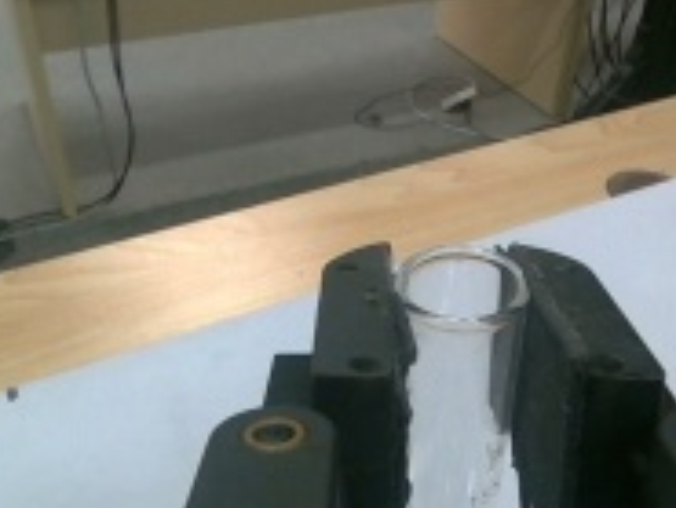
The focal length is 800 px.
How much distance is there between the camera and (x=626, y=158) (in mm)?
481

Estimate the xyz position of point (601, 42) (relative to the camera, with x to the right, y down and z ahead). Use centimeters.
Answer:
(57.9, -46.3, 174.5)

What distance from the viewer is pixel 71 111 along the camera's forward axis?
188.5 cm

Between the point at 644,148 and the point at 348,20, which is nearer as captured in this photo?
the point at 644,148

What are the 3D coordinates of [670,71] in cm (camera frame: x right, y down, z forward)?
(59.3, -32.4, 140.7)

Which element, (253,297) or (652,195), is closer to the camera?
(253,297)

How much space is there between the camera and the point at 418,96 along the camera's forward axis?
1992 millimetres

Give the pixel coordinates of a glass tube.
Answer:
[454,414]

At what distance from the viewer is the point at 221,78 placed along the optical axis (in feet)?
6.734

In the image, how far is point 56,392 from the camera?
0.295 m

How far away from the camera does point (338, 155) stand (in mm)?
1756

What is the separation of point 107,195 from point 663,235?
1393 mm

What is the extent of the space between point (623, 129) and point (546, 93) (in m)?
1.447

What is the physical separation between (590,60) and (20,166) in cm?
128.5

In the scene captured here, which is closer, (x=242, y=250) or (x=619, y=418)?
(x=619, y=418)

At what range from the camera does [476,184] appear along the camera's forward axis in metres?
0.454

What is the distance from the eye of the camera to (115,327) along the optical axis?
352mm

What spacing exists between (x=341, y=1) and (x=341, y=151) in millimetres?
322
